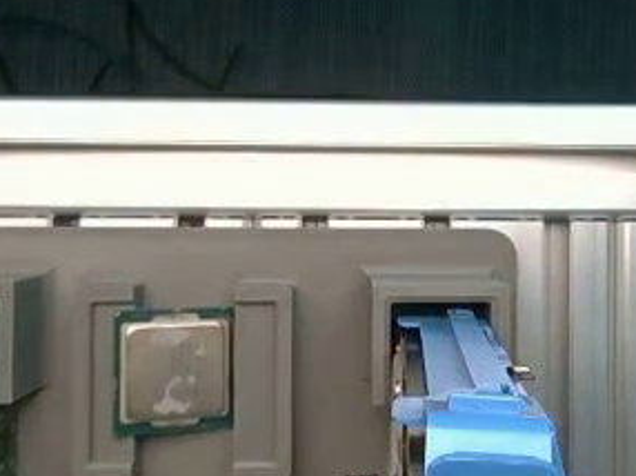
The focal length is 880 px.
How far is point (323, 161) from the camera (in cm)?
29.0
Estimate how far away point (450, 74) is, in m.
1.129
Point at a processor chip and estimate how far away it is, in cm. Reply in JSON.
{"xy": [176, 352], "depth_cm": 26.7}
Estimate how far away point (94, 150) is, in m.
0.285
